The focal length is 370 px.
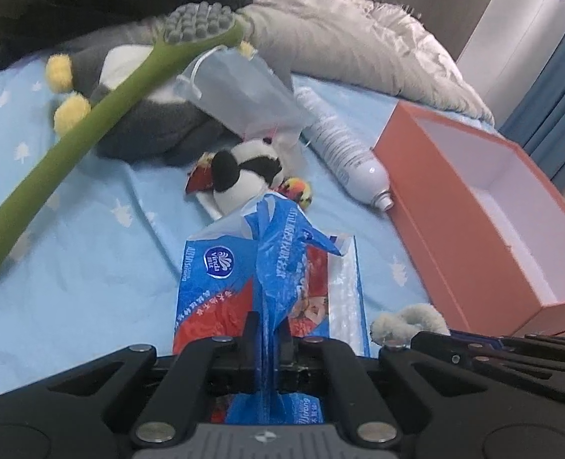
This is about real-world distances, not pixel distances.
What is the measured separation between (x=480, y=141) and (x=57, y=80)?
0.64m

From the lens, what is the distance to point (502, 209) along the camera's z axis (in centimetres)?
63.0

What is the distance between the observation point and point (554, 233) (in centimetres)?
51.5

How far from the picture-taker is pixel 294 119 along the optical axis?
1.498 ft

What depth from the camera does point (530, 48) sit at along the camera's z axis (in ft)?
5.73

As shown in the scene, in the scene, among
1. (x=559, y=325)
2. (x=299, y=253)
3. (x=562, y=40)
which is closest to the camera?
(x=299, y=253)

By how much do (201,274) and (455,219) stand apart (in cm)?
31.9

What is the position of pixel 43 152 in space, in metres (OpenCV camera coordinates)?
(-0.272, -0.090, 0.360)

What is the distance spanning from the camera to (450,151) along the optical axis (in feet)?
1.89

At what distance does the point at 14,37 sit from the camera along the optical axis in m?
0.42

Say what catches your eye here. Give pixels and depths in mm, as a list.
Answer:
- blue tissue pack (238, 280): 157 mm
- green long-handled brush (67, 139): 292 mm
- grey plush (148, 119): 357 mm

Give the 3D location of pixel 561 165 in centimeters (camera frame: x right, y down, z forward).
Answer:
(179.2, -40.9, 188.2)

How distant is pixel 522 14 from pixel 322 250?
228.9 centimetres

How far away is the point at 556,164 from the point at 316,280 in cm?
248.4

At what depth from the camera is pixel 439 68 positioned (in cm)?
103.9

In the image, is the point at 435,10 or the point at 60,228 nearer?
the point at 60,228

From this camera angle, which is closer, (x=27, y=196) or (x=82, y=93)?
(x=27, y=196)

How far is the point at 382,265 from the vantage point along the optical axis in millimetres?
421
